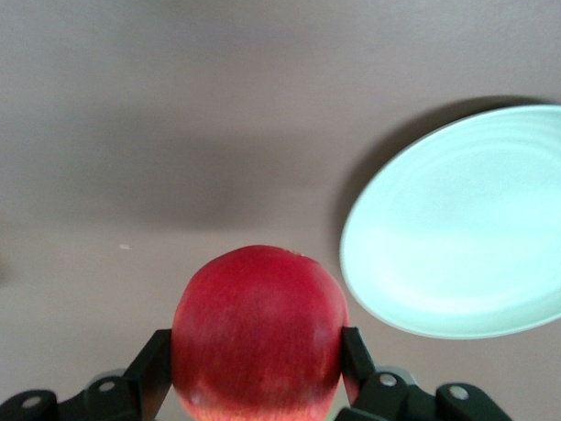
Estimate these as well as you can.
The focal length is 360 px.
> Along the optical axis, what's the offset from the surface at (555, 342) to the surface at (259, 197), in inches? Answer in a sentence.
That's about -2.6 inches.
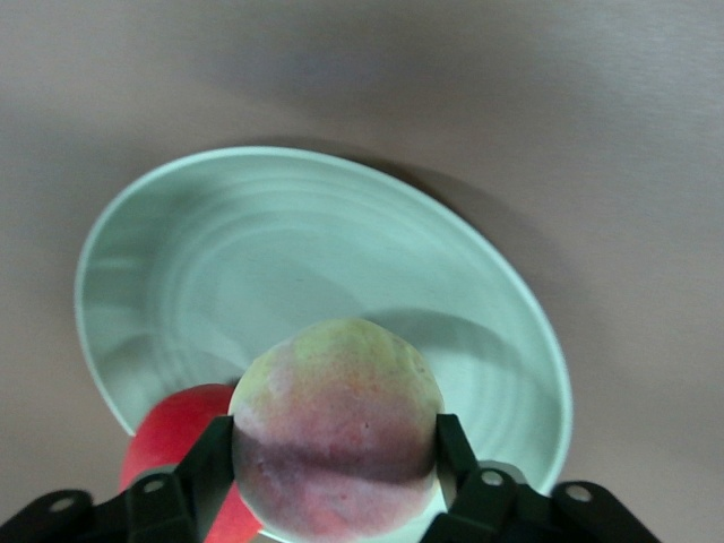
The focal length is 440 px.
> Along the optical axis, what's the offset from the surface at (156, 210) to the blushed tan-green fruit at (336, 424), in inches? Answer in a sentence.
That's about -2.2 inches.
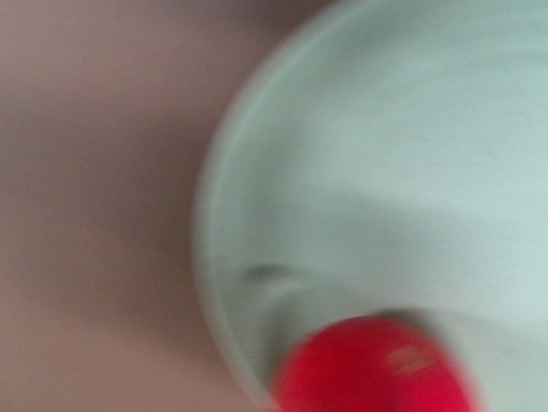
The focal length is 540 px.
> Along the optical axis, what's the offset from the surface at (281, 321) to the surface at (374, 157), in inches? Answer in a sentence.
That's about -1.4 inches.
